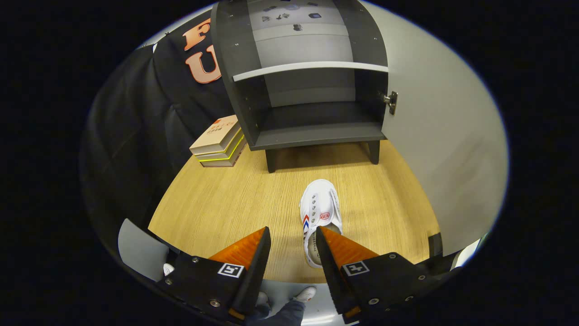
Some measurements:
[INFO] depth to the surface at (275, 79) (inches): 18
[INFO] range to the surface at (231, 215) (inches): 14
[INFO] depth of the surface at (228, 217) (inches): 14
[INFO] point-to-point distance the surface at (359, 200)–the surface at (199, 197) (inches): 19
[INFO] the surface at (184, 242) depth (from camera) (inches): 11
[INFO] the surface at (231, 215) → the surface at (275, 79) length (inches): 21
